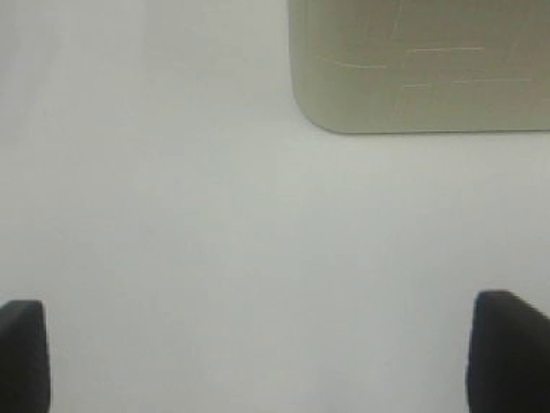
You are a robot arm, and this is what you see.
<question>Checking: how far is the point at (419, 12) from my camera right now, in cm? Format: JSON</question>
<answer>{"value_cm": 29.6}</answer>
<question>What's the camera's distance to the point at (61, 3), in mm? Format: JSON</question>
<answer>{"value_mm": 435}</answer>
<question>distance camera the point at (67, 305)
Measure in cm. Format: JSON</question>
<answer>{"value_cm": 34.2}</answer>
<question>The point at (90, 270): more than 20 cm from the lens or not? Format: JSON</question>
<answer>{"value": true}</answer>
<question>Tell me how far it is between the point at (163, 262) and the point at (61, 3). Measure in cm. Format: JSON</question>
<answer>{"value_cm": 18.8}</answer>
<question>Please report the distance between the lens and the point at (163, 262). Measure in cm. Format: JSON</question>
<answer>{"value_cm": 35.6}</answer>
